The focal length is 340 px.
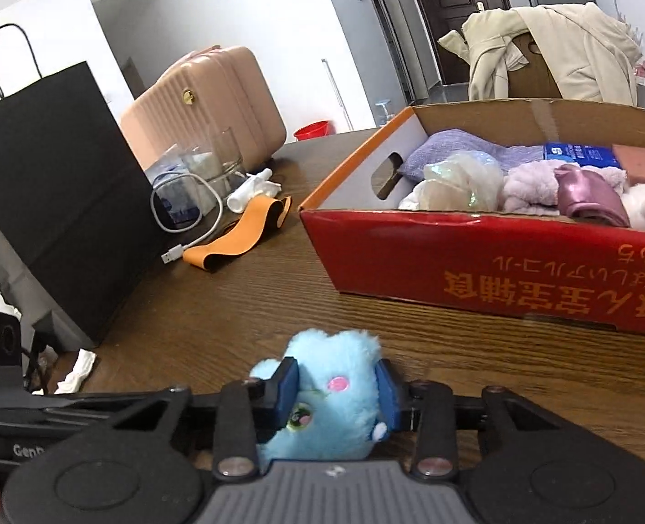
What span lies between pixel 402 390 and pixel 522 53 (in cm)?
101.9

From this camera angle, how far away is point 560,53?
2.006 ft

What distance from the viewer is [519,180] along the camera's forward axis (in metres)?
0.207

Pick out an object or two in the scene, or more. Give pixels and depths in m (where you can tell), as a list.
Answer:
- black paper bag [49, 178]
- glass jar [224, 164]
- white cable [190, 228]
- pink suitcase [208, 105]: 0.471 m
- beige coat [559, 50]: 0.609 m

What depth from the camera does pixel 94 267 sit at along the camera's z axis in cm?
35.4

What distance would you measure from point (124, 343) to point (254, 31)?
3.108 meters

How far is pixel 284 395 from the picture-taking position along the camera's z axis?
104mm

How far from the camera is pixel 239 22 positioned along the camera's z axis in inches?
97.51

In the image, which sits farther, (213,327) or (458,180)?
(213,327)

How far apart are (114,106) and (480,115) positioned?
2844 mm

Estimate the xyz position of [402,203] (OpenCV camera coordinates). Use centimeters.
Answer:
(6.7, -5.0, 27.9)

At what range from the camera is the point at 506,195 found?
0.211 metres

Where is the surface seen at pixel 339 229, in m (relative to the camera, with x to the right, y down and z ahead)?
(0.010, -0.019, 0.198)

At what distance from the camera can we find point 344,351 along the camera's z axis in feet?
0.452

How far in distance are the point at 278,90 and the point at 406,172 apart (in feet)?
9.921

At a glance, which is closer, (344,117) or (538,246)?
(538,246)

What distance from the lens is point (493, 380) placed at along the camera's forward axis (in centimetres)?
15.0

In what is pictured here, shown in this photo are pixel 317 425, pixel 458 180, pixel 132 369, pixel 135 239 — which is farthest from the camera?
pixel 135 239
